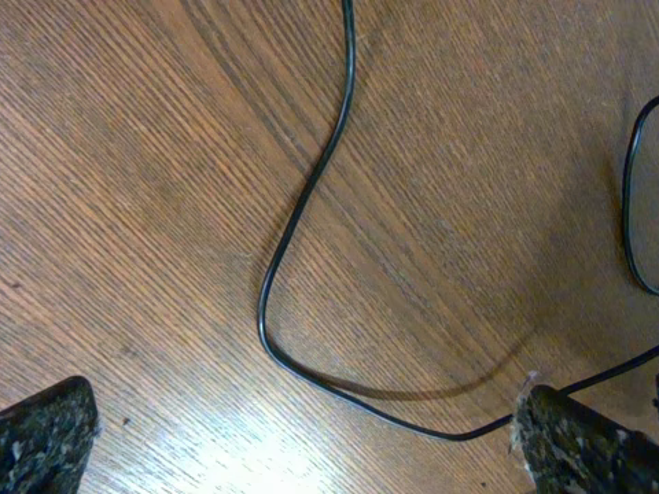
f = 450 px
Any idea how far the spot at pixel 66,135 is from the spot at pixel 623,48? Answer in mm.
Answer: The distance is about 234 millimetres.
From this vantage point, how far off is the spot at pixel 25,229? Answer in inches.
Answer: Approximately 5.9 inches.
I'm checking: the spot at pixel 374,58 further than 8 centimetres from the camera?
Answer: Yes
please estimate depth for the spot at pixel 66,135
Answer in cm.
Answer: I'd say 14.7 centimetres.
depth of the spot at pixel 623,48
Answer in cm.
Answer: It's about 20.3 centimetres away.
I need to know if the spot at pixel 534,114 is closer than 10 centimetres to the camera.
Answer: No
